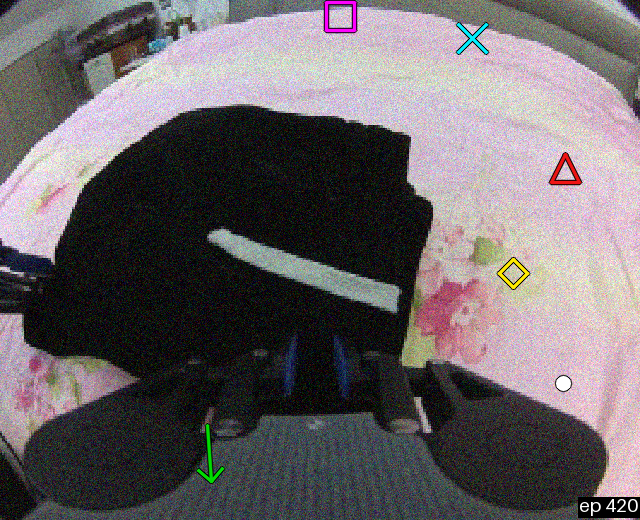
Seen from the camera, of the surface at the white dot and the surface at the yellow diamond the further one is the surface at the yellow diamond.
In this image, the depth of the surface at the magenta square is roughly 25 inches.
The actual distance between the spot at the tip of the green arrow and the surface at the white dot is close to 10 inches.
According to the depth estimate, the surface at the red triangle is 12 inches from the camera.
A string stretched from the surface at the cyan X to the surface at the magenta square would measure 15 inches.
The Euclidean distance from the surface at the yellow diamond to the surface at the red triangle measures 11 inches.
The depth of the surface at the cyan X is 21 inches.
